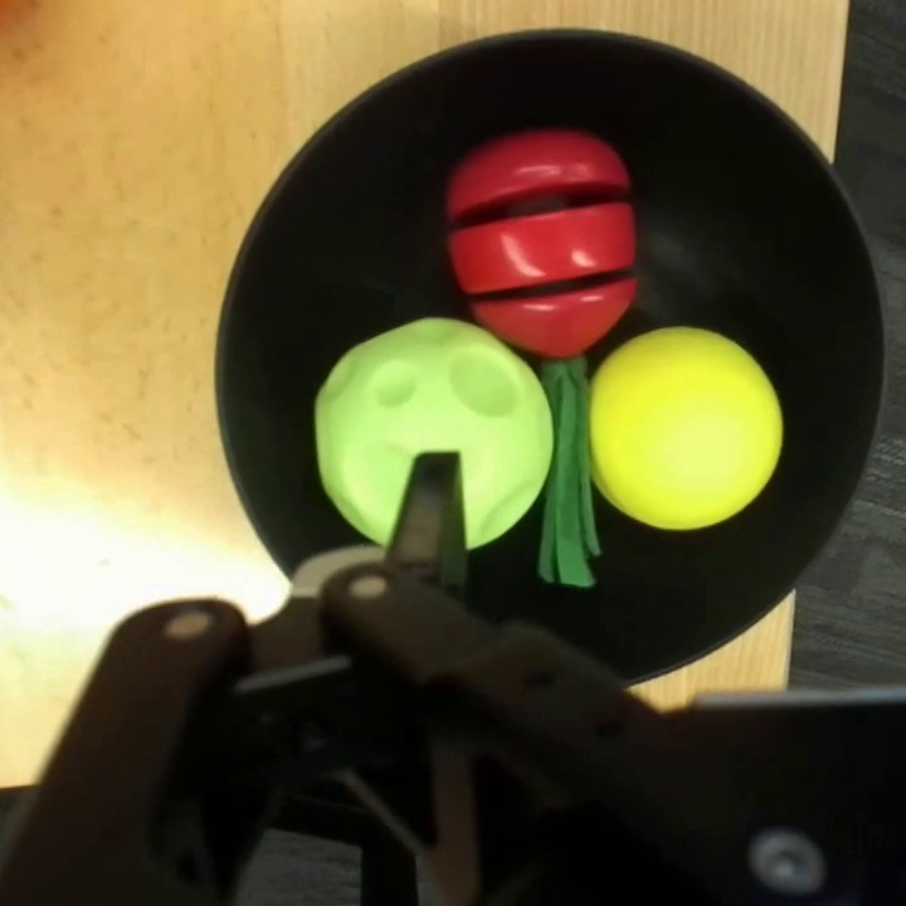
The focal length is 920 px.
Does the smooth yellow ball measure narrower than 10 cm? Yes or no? Yes
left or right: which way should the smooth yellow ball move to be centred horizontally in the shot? Left
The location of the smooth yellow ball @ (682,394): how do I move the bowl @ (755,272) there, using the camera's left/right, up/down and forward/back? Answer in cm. 2.7 cm left; 4.1 cm down; 3.0 cm back
